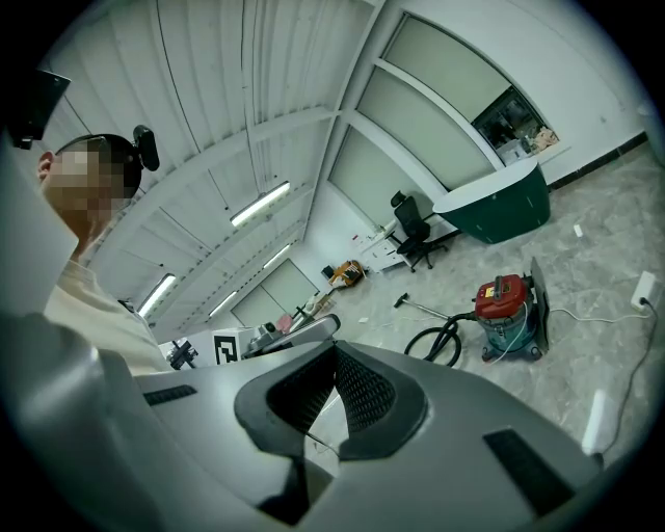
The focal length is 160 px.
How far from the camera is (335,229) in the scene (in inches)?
180.51

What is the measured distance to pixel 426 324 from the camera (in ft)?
4.38

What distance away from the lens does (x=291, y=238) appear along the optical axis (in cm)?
560.2

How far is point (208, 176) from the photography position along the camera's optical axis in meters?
1.48

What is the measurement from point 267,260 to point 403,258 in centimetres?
433.1

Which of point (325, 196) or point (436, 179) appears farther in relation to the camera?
point (325, 196)

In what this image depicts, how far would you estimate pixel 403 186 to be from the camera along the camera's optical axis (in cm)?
240.9

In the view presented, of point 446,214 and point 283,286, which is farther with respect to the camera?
point 283,286

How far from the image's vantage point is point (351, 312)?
10.518ft

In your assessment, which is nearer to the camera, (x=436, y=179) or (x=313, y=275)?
(x=436, y=179)

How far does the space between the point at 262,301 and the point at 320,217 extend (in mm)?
3909

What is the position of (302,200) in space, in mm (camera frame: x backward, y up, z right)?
(-4145, 1882, -803)

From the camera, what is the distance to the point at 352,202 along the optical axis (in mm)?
3558

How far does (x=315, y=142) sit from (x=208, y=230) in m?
2.44

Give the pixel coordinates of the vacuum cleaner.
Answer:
(507, 308)

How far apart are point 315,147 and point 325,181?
950 millimetres

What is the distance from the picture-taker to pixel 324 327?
0.20m

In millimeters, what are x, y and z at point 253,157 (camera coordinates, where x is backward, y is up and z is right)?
(-1571, 1342, -957)
